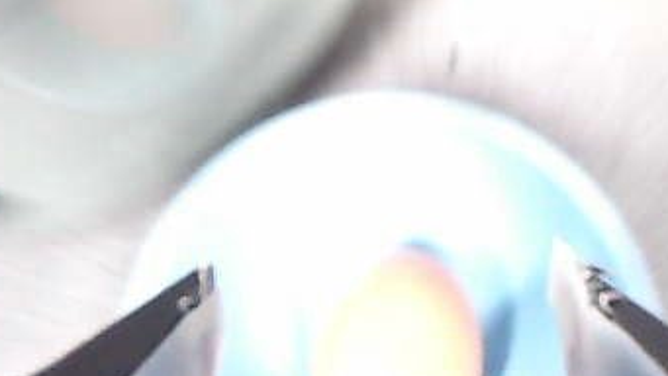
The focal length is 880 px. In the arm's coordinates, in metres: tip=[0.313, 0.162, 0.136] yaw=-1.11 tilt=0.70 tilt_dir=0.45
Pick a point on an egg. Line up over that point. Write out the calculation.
Egg: at (400, 371)
Spot straight below the gripper: (389, 334)
Offset right in the picture: about 0.003 m
Offset up in the picture: about -0.008 m
Picture right, in the arm's axes = (cos(yaw), sin(yaw)) = (cos(-1.11), sin(-1.11)) = (0.445, -0.896)
Picture up, in the arm's axes = (-sin(yaw), cos(yaw)) = (0.896, 0.445)
Move = offset right * picture right + offset up * picture up = 0.003 * (0.445, -0.896) + (-0.008) * (0.896, 0.445) = (-0.006, -0.006) m
Target = tip + move = (0.313, 0.162) + (-0.006, -0.006) = (0.307, 0.156) m
Length of the move = sqrt((-0.006)^2 + (-0.006)^2) = 0.008 m
Lined up already (within 0.02 m)? 0.008 < 0.02, so yes
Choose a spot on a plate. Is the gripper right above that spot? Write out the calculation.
Plate: at (243, 218)
Spot straight below the gripper: (389, 334)
Offset right in the picture: about -0.036 m
Offset up in the picture: about 0.028 m
Picture right, in the arm's axes = (cos(yaw), sin(yaw)) = (cos(-1.11), sin(-1.11)) = (0.445, -0.896)
Picture up, in the arm's axes = (-sin(yaw), cos(yaw)) = (0.896, 0.445)
Move = offset right * picture right + offset up * picture up = -0.036 * (0.445, -0.896) + 0.028 * (0.896, 0.445) = (0.009, 0.045) m
Target = tip + move = (0.313, 0.162) + (0.009, 0.045) = (0.322, 0.207) m
Length of the move = sqrt(0.009^2 + 0.045^2) = 0.046 m
Lined up (within 0.02 m)? 0.046 >= 0.02, so no
